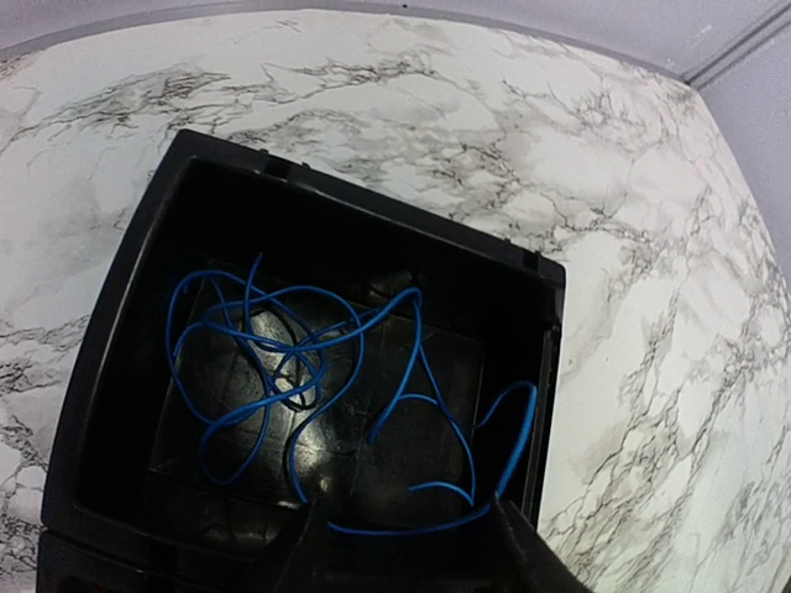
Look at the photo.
distance, fingertips to the black compartment box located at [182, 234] (cm):
10.7
